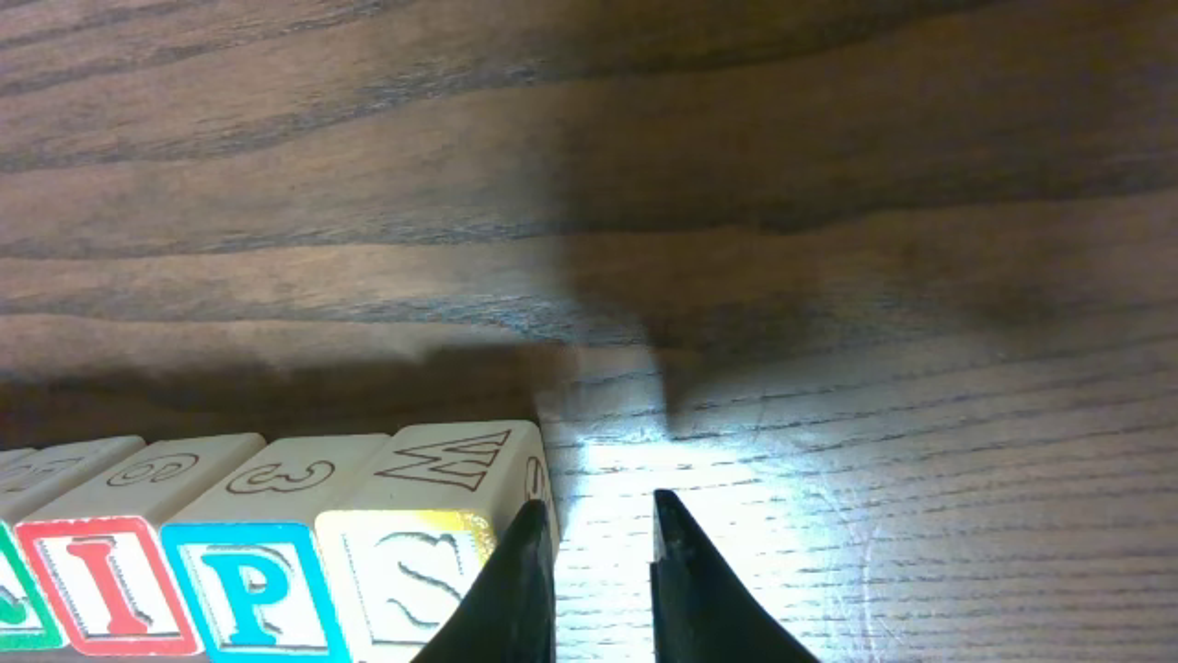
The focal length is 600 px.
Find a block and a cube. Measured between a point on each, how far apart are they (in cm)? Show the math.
Block: at (407, 531), depth ≈ 9.1 cm
Cube: at (240, 540), depth ≈ 9.7 cm
Offset across the image ≈ 3.0 cm
Depth offset = 9.7 - 9.1 = 0.6 cm
Straight-line distance = sqrt(offset across the image^2 + depth offset^2) = sqrt(3.0^2 + 0.6^2) = 3.1 cm
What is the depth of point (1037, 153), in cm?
8.7
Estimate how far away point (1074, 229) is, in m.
0.089
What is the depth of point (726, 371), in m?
0.105
